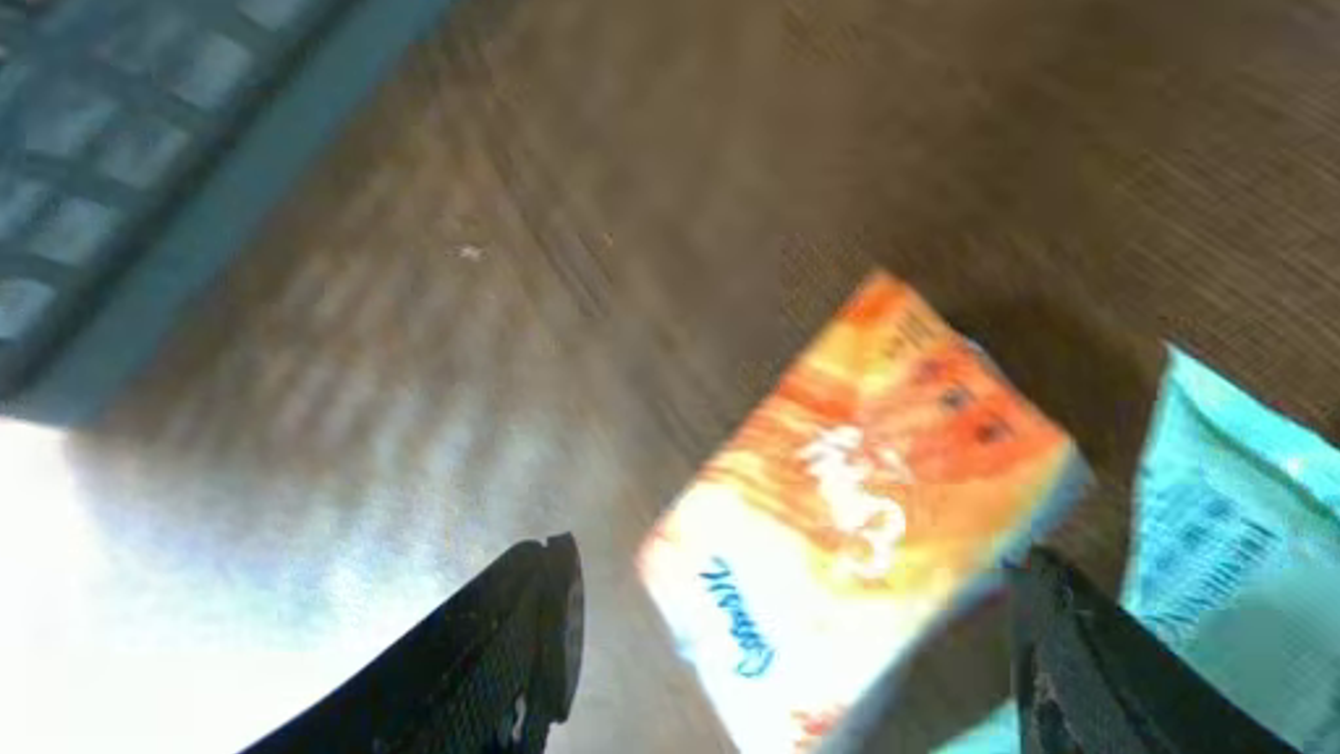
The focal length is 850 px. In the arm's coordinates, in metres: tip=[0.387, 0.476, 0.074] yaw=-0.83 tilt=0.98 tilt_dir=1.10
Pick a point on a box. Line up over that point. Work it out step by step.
Box: pixel (864, 485)
Where the gripper would land: (919, 629)
Gap right in the picture ≈ -0.007 m
Gap up in the picture ≈ 0.024 m
Picture right, in the arm's axes = (cos(yaw), sin(yaw)) = (cos(-0.83), sin(-0.83)) = (0.675, -0.738)
Picture up, in the arm's axes = (-sin(yaw), cos(yaw)) = (0.738, 0.675)
Move = gap right · picture right + gap up · picture up = -0.007 · (0.675, -0.738) + 0.024 · (0.738, 0.675) = (0.013, 0.021) m
Goal = tip + move = (0.387, 0.476) + (0.013, 0.021) = (0.400, 0.497) m
Distance to move = √(0.013² + 0.021²) = 0.025 m
Lined up before the move (within 0.02 m)? 0.025 ≥ 0.02, so no
